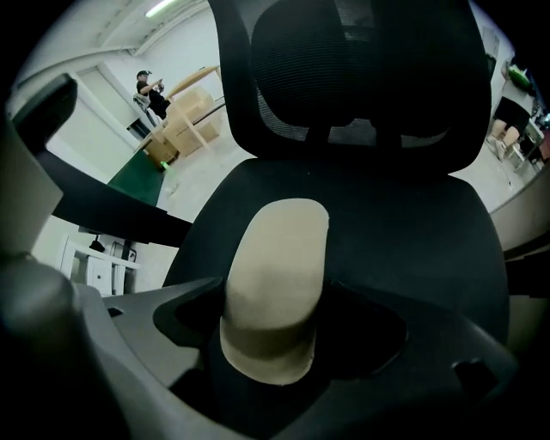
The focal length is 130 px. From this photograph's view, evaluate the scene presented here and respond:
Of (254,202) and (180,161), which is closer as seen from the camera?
(254,202)

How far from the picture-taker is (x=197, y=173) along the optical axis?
118.4 centimetres

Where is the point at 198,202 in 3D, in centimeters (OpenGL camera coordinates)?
(-63.2, 13.9, -96.6)

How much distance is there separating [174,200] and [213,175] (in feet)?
1.731

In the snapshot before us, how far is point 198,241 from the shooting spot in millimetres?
157

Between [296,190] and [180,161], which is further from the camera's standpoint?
[180,161]

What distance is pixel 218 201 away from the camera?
19.4cm

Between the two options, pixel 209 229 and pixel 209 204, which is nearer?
pixel 209 229

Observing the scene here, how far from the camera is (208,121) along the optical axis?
72.7 centimetres

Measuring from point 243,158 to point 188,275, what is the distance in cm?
109.7

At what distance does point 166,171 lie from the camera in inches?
60.83

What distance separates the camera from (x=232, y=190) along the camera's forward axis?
201 millimetres

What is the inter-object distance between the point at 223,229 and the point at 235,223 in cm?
1.6

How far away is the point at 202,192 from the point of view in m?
1.006

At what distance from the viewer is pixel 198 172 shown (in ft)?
3.865

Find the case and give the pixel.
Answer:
[279,275]

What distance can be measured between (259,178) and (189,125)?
0.929 m

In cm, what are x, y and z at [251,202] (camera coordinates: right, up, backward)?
(-3.4, 2.3, -17.3)
